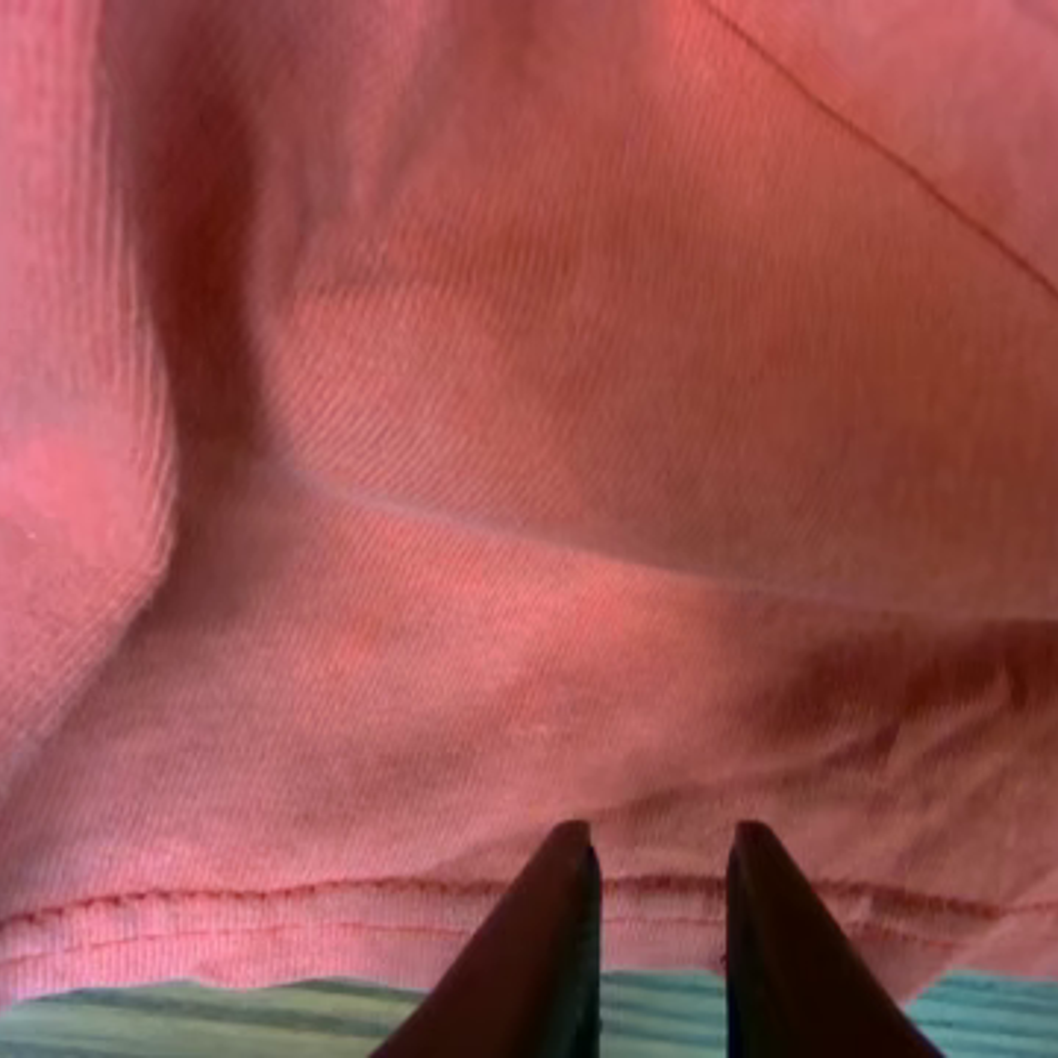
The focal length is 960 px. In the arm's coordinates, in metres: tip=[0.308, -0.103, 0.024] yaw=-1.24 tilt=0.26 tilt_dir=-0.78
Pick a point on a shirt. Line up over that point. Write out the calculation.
Shirt: pixel (700, 442)
Where the gripper would land: (612, 720)
Gap right in the image: about 0.009 m
Gap up in the image: about 0.038 m
Image right, in the arm's axes = (cos(yaw), sin(yaw)) = (cos(-1.24), sin(-1.24)) = (0.325, -0.946)
Image up, in the arm's axes = (-sin(yaw), cos(yaw)) = (0.946, 0.325)
Move = gap right * image right + gap up * image up = 0.009 * (0.325, -0.946) + 0.038 * (0.946, 0.325) = (0.039, 0.004) m
Target = tip + move = (0.308, -0.103) + (0.039, 0.004) = (0.347, -0.099) m
Length of the move = sqrt(0.039^2 + 0.004^2) = 0.039 m
Lined up before moving (within 0.02 m)? 0.039 >= 0.02, so no
